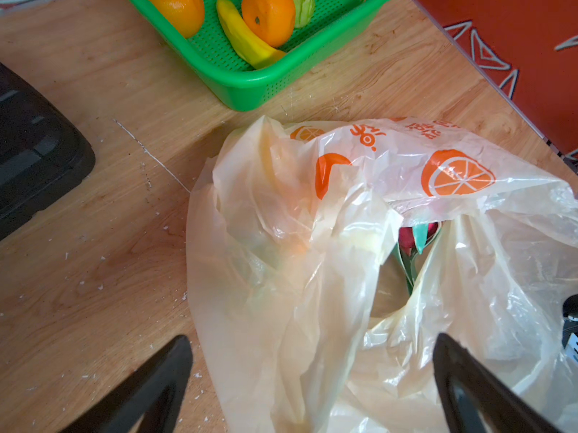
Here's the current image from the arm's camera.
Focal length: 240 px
| z offset pixel x=324, y=64 from pixel x=487, y=301 | 167 millimetres |
| farther target (pixel x=212, y=23, pixel x=534, y=318) | pixel x=212, y=23 |
| farther target (pixel x=184, y=289, pixel x=171, y=402) | pixel x=184, y=289 |
| pixel x=179, y=379 depth (from camera) | 94 millimetres |
| pixel x=184, y=289–pixel x=534, y=318 distance | 339 millimetres |
